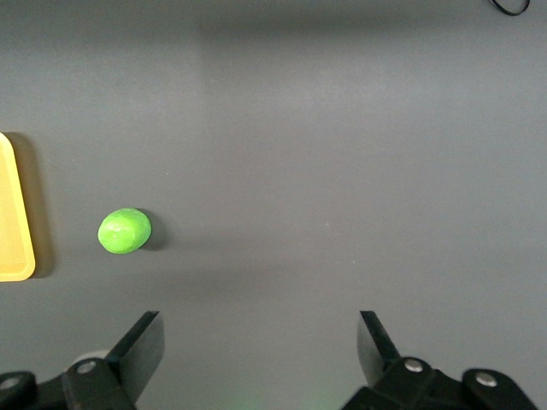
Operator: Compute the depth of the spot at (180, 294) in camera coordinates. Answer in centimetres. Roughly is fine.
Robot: 61 centimetres
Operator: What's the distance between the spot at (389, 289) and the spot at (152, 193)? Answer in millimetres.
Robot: 460 millimetres
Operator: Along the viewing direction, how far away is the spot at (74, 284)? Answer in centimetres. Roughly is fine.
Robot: 61 centimetres
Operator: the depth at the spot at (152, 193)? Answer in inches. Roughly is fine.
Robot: 23 inches
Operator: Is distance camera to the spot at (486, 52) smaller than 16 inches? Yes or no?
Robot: no
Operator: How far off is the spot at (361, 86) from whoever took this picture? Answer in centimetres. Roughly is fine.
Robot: 54 centimetres
